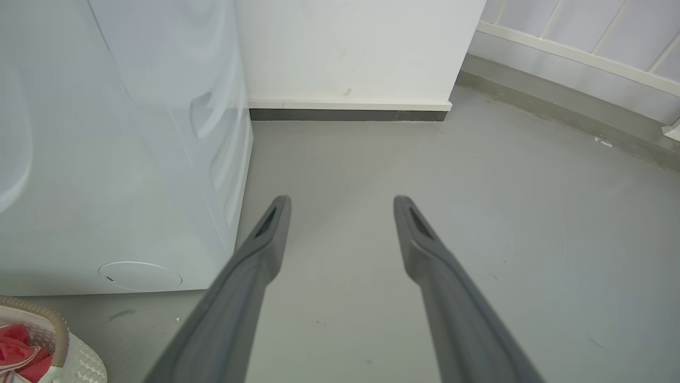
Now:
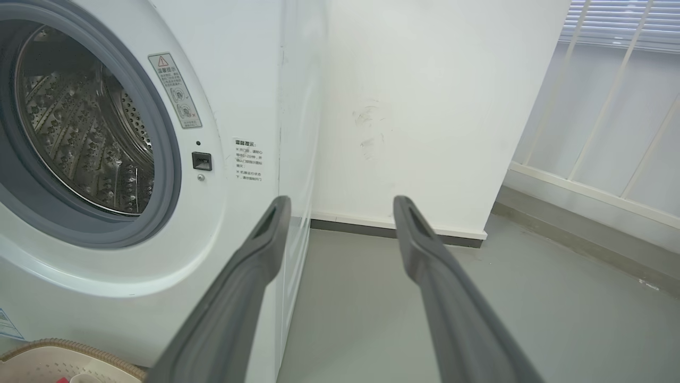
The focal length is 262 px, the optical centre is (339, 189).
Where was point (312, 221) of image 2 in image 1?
[252, 111]
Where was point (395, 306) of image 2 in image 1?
[355, 189]
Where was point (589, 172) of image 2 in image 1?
[562, 27]
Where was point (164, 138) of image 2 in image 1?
out of view
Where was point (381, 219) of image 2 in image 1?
[337, 99]
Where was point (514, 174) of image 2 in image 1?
[482, 36]
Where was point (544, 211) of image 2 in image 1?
[510, 78]
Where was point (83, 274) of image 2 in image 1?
out of view
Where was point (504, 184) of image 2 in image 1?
[470, 51]
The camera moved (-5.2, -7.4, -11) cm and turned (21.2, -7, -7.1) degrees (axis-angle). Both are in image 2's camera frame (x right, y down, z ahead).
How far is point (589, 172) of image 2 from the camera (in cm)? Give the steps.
Same point in image 1: (562, 27)
Lens distortion: too large to triangulate
Depth by eye ≈ 122.2 cm
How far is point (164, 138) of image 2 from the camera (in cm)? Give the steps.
Same point in image 1: out of view, so can't triangulate
Depth by eye ≈ 31.0 cm
